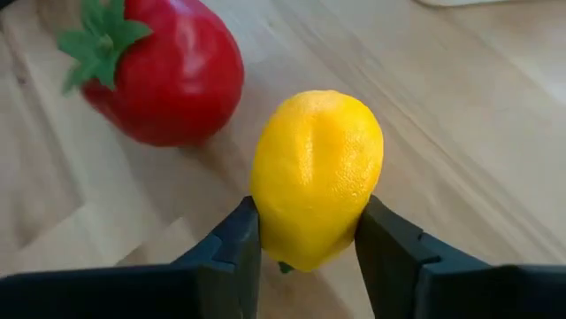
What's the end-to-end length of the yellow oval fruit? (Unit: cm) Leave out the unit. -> 6.0
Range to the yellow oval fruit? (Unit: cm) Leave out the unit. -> 8.8
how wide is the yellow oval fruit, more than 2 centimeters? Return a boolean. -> True
